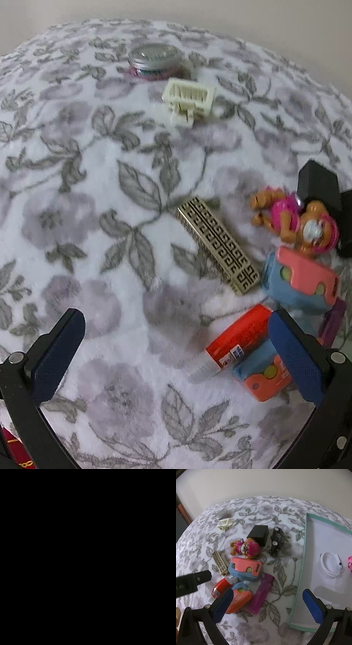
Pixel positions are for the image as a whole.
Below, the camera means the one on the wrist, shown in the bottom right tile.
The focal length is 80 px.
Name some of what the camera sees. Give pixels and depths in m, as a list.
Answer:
- round tin (222, 513): 0.295 m
- black toy car (276, 540): 0.164 m
- black box (259, 535): 0.181 m
- red glue tube (219, 588): 0.140 m
- floral-covered desk (198, 539): 0.286 m
- gold patterned bar (220, 562): 0.178 m

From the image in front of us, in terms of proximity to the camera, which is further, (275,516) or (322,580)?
(275,516)

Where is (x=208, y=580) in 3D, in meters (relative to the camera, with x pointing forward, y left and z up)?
(0.112, 0.094, -0.037)

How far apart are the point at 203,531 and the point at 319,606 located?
0.47 meters

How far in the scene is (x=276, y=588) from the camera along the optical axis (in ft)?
0.48

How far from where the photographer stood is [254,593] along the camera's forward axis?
5.76 inches

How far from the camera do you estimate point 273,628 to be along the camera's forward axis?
106 millimetres

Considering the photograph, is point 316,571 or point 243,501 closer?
point 316,571

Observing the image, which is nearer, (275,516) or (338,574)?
(338,574)

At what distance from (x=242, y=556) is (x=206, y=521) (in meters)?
0.41

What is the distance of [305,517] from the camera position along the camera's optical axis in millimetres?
241

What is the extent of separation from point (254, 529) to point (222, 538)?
0.12m

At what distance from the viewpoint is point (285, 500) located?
331mm

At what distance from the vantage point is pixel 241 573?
0.501 feet

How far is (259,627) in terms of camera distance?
0.361 ft

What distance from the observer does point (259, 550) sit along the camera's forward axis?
172mm

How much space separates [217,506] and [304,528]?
63.3 centimetres

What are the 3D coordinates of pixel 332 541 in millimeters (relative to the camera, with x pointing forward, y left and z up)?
(175, -195, 50)
